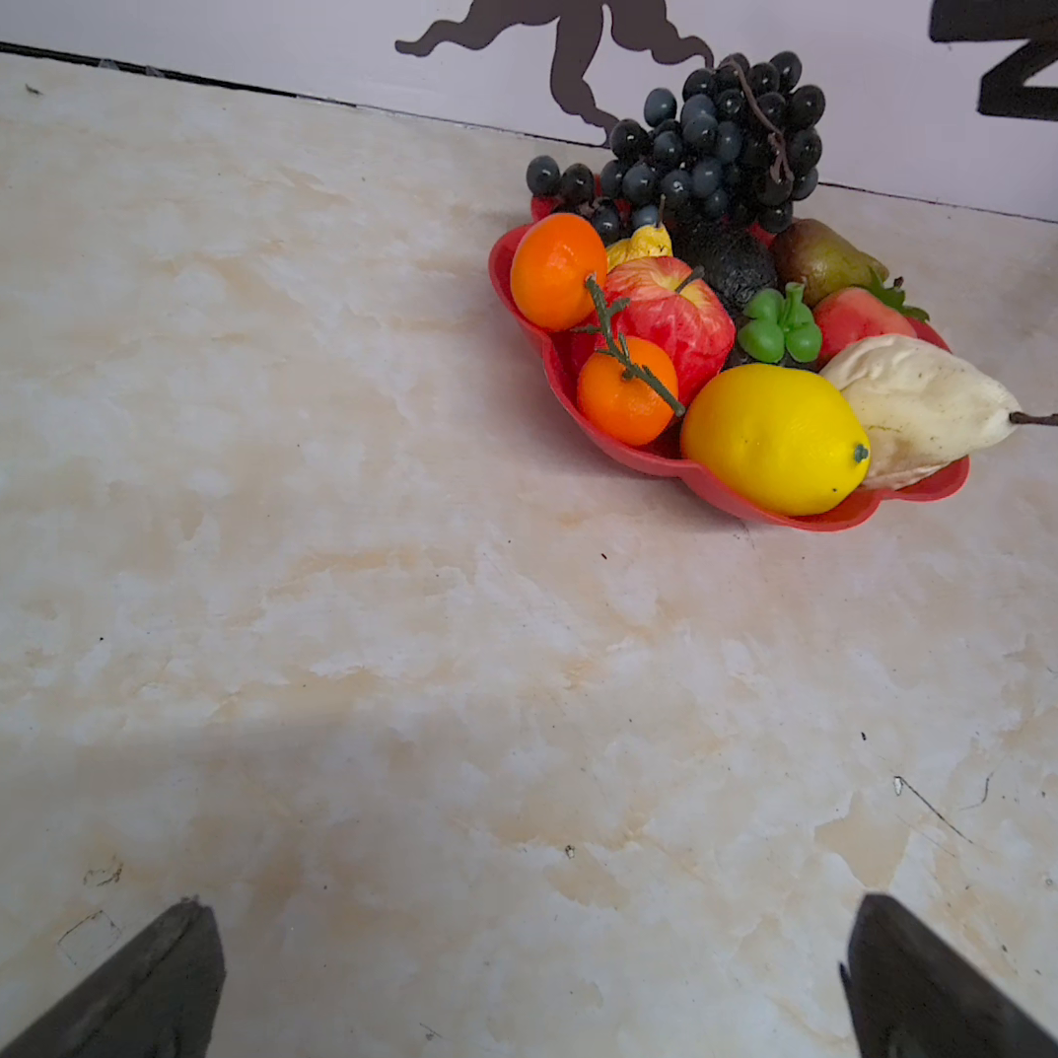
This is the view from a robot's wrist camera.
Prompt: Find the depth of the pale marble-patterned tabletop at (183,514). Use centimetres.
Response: Roughly 26 cm.

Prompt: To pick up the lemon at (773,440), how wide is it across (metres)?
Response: Roughly 0.07 m.

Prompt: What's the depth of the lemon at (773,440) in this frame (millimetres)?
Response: Roughly 265 mm.

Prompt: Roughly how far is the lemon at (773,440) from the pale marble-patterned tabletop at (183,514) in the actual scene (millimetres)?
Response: Roughly 235 mm.

